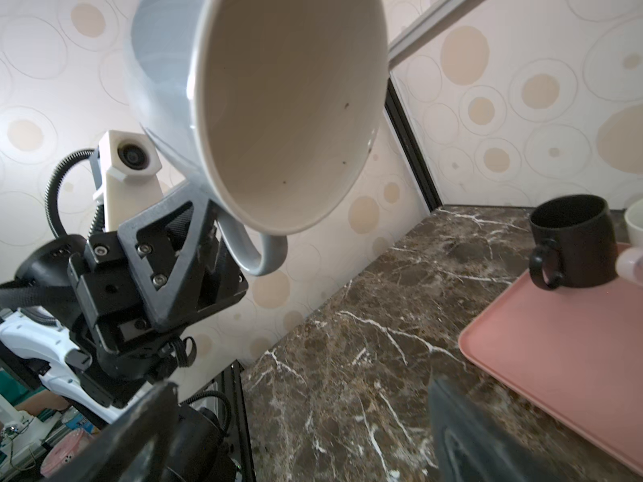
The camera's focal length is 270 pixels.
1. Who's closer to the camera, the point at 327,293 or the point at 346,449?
the point at 346,449
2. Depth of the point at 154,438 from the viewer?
approximately 0.08 metres
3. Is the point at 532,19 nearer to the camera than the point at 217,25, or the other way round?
the point at 217,25
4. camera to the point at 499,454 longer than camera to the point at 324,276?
nope
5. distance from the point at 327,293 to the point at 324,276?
approximately 0.05 metres
